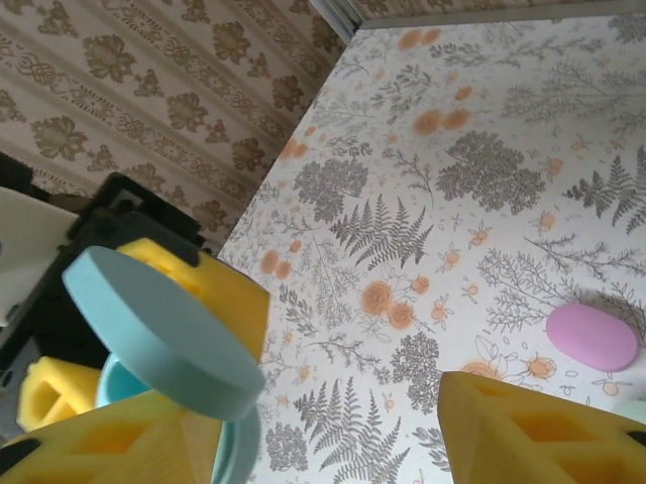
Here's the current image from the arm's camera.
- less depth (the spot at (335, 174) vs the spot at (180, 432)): the spot at (180, 432)
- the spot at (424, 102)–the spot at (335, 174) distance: 16.0 centimetres
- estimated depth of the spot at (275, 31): 70.7 centimetres
